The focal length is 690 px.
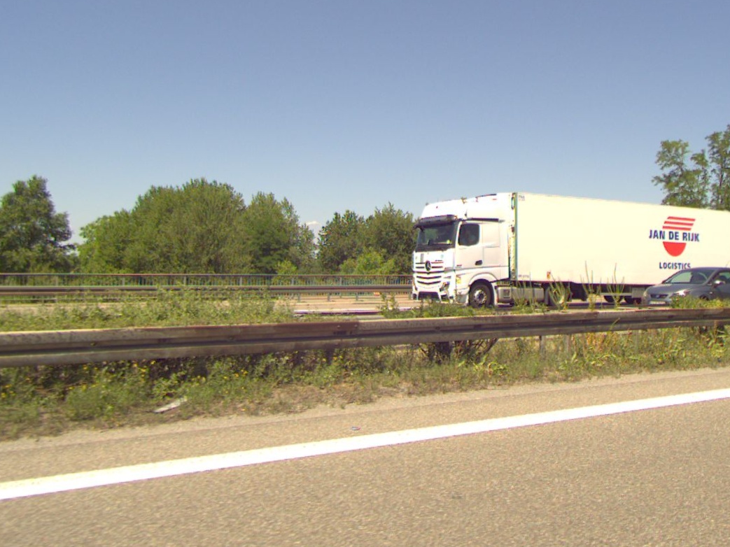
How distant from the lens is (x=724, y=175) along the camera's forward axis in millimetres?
54666

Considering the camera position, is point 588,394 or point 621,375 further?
point 621,375

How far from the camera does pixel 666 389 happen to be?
297 inches

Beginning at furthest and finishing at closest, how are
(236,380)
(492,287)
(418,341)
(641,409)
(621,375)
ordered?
(492,287) > (418,341) > (621,375) > (236,380) > (641,409)

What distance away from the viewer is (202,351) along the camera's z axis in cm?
699

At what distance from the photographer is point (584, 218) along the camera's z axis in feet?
86.2

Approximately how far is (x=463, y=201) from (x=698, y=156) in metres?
40.4

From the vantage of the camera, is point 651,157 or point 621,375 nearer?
point 621,375

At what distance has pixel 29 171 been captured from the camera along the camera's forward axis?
78570 millimetres

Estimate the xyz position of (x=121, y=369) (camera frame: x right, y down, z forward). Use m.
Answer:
(-2.29, 0.87, 6.57)

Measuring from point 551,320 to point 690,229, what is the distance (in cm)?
2324

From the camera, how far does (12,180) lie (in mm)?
77663

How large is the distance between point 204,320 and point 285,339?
97 centimetres

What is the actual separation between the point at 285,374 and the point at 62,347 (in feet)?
7.37

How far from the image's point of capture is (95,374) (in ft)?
19.9

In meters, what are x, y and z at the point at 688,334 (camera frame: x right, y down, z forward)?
(5.41, 0.97, 11.44)

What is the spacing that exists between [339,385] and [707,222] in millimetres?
27906

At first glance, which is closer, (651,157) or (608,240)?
(608,240)

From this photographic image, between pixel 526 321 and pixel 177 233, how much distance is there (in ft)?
206

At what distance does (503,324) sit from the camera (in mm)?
9059

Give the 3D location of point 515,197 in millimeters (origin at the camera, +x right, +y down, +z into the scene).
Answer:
(5453, -2656, 24769)

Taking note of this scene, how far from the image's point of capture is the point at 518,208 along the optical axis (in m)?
24.7

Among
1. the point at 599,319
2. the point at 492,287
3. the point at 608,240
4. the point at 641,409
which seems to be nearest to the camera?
the point at 641,409
